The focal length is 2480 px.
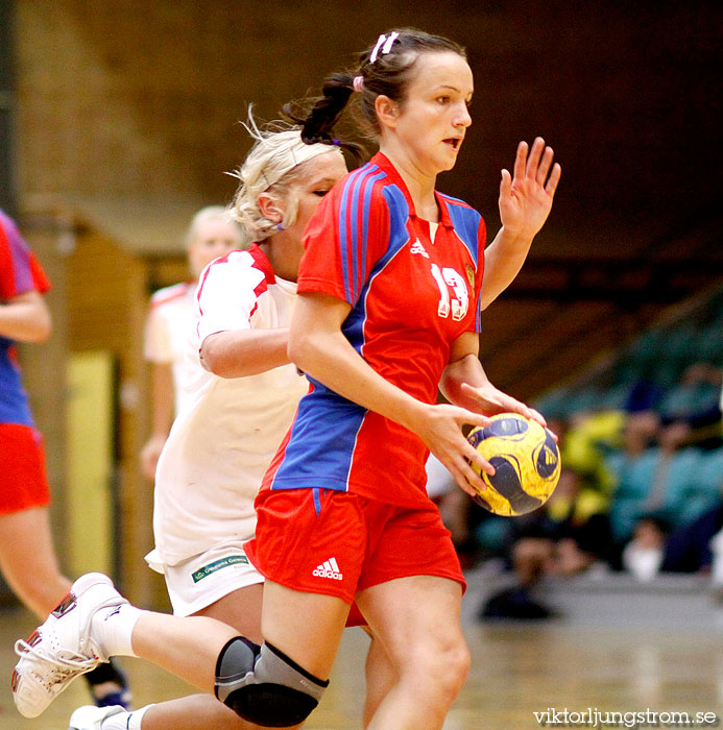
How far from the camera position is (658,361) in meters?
24.0

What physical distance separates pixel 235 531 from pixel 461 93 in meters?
1.37

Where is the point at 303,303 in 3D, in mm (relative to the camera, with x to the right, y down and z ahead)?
(-112, -117, 4773)

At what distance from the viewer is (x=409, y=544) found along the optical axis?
16.2 feet

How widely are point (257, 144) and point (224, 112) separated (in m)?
16.1

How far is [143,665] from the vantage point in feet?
41.6

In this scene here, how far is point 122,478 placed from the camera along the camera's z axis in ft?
78.7

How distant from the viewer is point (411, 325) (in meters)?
4.89

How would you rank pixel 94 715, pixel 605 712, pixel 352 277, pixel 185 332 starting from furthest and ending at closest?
pixel 185 332 → pixel 605 712 → pixel 94 715 → pixel 352 277

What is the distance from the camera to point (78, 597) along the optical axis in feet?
19.1

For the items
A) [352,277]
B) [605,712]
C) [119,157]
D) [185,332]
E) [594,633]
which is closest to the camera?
[352,277]

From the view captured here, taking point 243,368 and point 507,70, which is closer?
point 243,368

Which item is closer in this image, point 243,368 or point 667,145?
point 243,368

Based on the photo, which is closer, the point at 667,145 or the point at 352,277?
the point at 352,277

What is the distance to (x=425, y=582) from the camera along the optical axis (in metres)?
4.91

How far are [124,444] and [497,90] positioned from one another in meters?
5.79

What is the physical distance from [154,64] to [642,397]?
5167mm

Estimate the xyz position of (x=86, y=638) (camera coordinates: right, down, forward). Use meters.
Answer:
(-0.63, 0.63, 5.69)

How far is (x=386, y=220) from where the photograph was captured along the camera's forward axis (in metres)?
4.80

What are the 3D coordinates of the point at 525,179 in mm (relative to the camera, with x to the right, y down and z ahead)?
(375, -424, 5676)

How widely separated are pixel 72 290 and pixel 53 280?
598 centimetres

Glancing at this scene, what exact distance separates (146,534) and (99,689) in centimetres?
1632

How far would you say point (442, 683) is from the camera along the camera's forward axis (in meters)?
4.70
